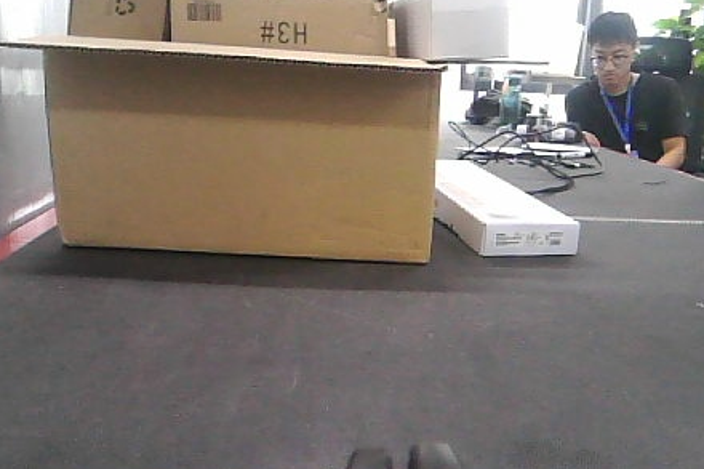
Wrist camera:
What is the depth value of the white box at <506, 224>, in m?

1.048 m

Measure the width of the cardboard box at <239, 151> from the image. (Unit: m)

0.248 m

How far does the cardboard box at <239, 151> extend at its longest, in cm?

44.4 cm

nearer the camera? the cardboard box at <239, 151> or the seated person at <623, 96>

the cardboard box

